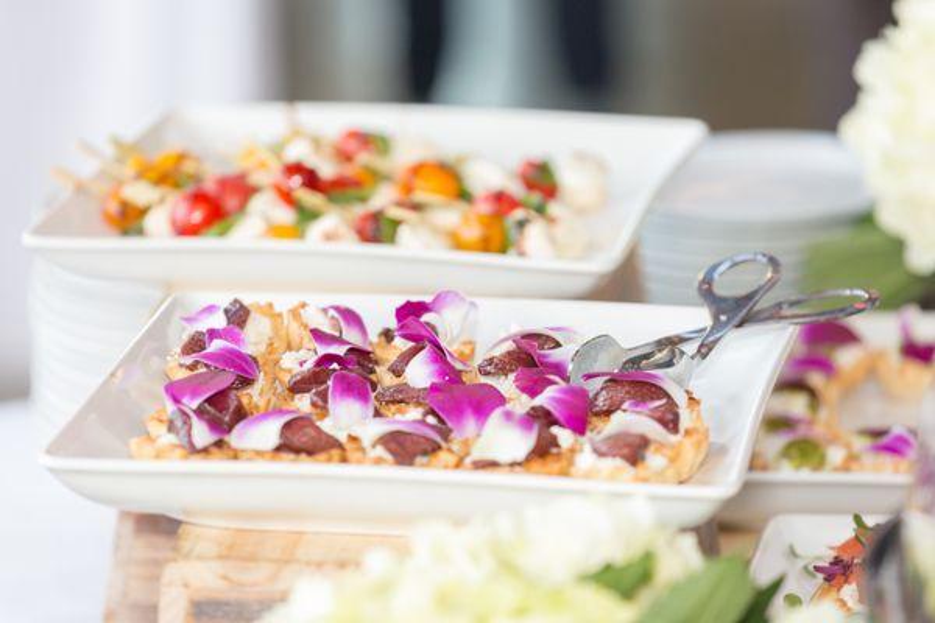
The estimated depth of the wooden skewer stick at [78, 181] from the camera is 135.6 centimeters.
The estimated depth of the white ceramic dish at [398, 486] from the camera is 97.0 centimeters.
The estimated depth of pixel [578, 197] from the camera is 142.9 centimeters.
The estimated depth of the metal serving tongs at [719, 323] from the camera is 110.2 centimeters.
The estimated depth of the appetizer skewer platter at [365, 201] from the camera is 141.3 centimeters.
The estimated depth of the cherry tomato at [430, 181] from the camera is 139.8 centimeters.
